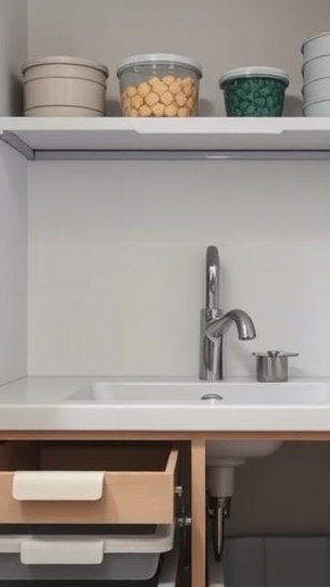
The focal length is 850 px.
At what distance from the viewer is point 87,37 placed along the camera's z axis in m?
2.22

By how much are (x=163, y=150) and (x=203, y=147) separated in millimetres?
108

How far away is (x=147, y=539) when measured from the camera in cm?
134

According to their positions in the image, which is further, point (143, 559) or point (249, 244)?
point (249, 244)

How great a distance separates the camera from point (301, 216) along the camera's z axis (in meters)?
2.16

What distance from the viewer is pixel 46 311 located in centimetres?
219

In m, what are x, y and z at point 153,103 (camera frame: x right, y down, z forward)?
(-0.02, -0.41, 1.89)

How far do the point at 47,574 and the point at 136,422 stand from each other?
0.30 m

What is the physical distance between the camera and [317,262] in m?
2.16

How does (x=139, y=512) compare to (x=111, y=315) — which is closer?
(x=139, y=512)

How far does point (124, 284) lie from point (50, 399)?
0.64 meters

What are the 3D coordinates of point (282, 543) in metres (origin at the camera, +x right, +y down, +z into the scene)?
(0.29, 0.61, 2.05)

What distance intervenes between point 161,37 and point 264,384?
0.92 metres

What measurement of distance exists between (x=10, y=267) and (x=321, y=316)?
0.78 meters

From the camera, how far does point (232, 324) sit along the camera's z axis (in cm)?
214

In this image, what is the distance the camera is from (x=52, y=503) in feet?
4.47

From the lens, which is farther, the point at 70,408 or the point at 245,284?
the point at 245,284

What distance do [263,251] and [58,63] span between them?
0.67 meters

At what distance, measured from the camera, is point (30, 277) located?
7.19ft

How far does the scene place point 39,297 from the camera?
2186 millimetres

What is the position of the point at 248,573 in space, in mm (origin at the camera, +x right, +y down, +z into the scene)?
(203, 686, 2043)
